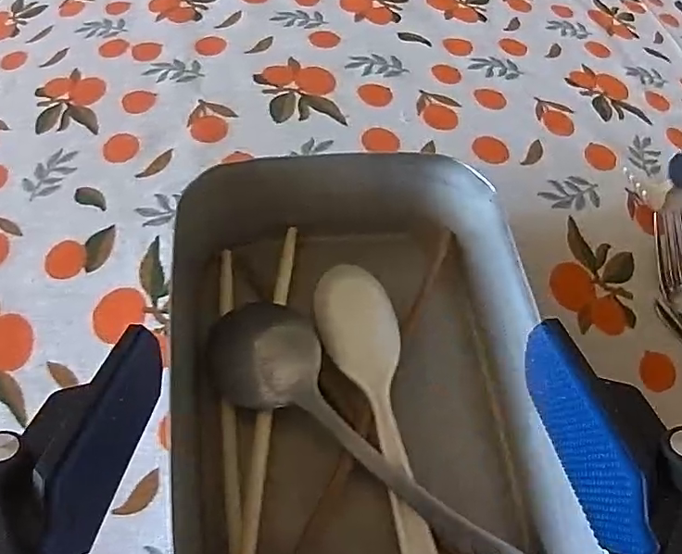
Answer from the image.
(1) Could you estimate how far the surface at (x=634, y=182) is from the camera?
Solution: 0.300 metres
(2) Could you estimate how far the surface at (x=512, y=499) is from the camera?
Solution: 0.203 metres
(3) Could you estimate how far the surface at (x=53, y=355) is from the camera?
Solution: 0.220 metres
